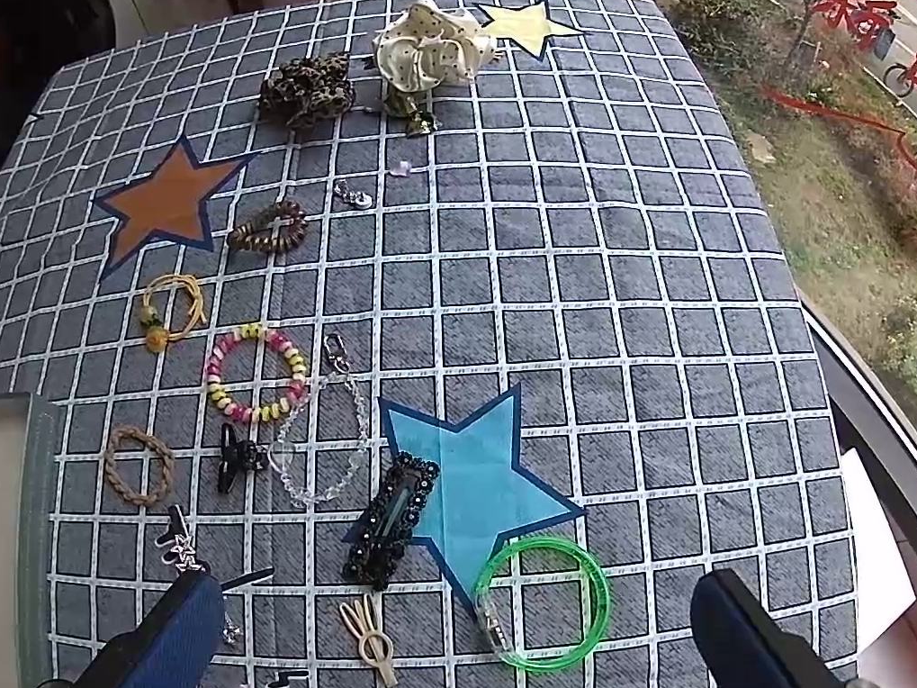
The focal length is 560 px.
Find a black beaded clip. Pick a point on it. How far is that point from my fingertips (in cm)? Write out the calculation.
Where the fingertips would meet: at (460, 571), depth ≈ 12.9 cm
Black beaded clip: at (382, 533), depth ≈ 30.7 cm
Ahead = object depth − fingertip depth = 30.7 − 12.9 = 17.8 cm
Right of the fingertips ≈ -4.3 cm
Down from the fingertips ≈ 2.8 cm
Distance = √(ahead² + right² + down²) = √(17.8² + (-4.3)² + 2.8²) = 18.5 cm
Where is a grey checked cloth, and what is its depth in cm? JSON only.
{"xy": [577, 244], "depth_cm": 37.2}
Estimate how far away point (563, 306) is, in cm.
35.8
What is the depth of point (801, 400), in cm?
33.3
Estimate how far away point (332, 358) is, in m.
0.344
